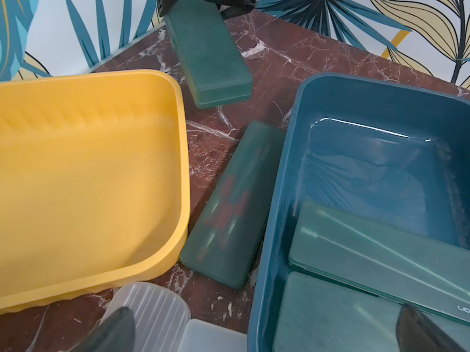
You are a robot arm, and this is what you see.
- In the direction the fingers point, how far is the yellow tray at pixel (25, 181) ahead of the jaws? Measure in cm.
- 22.1 centimeters
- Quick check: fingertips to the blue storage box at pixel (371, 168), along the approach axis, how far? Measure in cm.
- 26.5 centimeters
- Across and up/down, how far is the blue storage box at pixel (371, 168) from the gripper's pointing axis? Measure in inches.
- 5.8 inches to the right; 3.4 inches down
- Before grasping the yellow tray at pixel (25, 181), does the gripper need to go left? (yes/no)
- Yes
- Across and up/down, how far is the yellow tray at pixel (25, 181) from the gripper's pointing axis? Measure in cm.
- 29.1 centimeters to the left; 7.9 centimeters down
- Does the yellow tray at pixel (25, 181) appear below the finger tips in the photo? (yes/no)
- No
